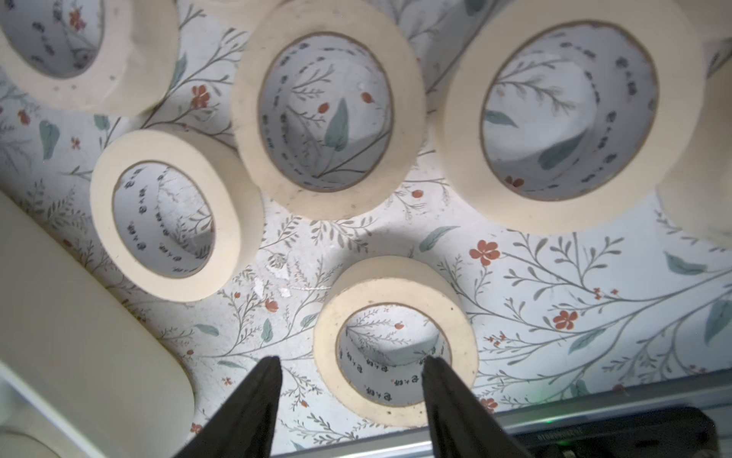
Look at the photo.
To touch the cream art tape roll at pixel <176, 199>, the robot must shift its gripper 15.5 cm left, 0.9 cm up and 14.1 cm forward.
